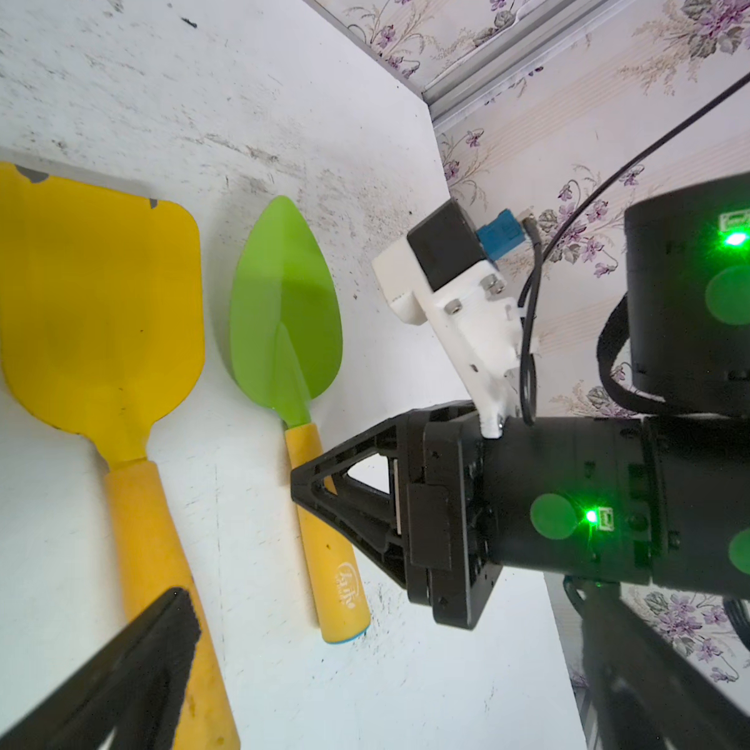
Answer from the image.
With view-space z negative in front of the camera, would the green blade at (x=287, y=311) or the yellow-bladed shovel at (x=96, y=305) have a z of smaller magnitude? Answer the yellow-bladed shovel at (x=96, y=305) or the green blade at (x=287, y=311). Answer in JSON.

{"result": "the yellow-bladed shovel"}

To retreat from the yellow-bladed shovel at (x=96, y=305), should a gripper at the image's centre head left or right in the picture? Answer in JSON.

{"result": "right"}

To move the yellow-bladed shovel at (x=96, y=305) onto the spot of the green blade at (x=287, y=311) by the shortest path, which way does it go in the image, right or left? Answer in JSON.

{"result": "right"}

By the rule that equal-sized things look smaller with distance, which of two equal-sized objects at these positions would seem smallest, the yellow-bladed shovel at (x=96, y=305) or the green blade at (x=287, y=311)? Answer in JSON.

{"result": "the green blade"}

